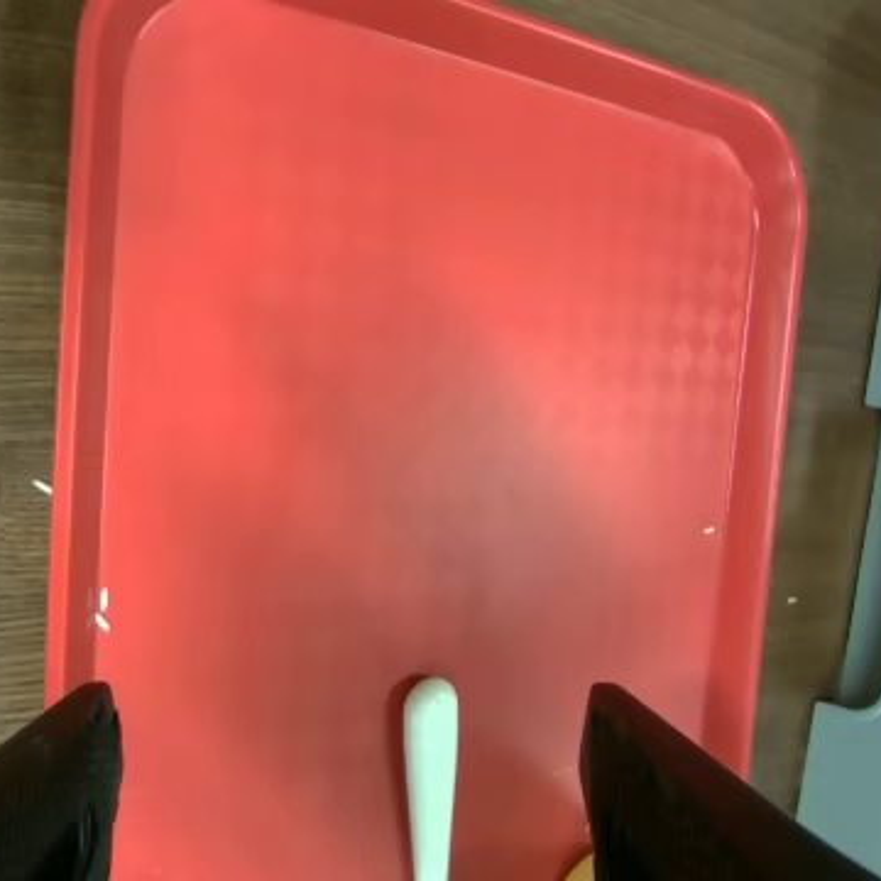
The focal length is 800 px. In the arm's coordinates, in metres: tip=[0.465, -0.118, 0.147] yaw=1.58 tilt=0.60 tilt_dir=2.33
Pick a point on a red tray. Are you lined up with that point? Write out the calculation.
Red tray: pixel (436, 223)
Going straight down, the gripper lands at: (121, 525)
Error right in the picture ≈ 0.106 m
Error up in the picture ≈ 0.099 m
Picture right, in the arm's axes = (cos(yaw), sin(yaw)) = (cos(1.58), sin(1.58)) = (-0.009, 1.000)
Picture up, in the arm's axes = (-sin(yaw), cos(yaw)) = (-1.000, -0.009)
Move = error right · picture right + error up · picture up = 0.106 · (-0.009, 1.000) + 0.099 · (-1.000, -0.009) = (-0.100, 0.105) m
Target = tip + move = (0.465, -0.118) + (-0.100, 0.105) = (0.365, -0.013) m
Length of the move = √((-0.100)² + 0.105²) = 0.145 m
Lined up (within 0.02 m)? 0.145 ≥ 0.02, so no
